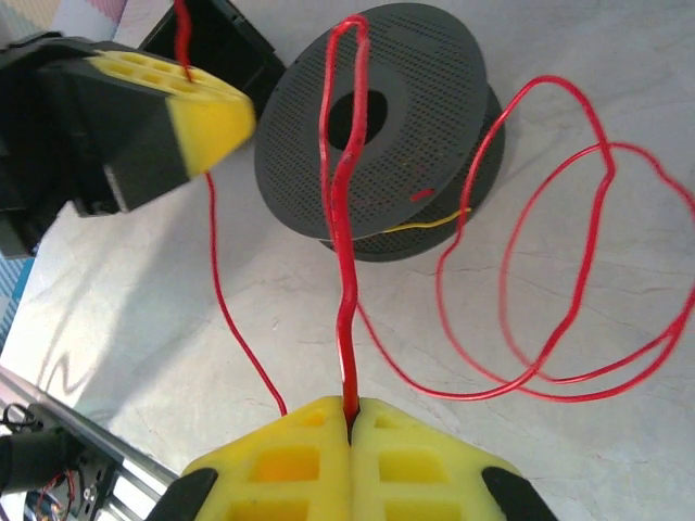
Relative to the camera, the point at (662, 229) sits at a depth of 26.7 centimetres.
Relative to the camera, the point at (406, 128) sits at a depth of 30.2 centimetres.
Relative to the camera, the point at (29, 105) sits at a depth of 15.4 centimetres.
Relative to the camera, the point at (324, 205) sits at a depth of 31.9 centimetres.
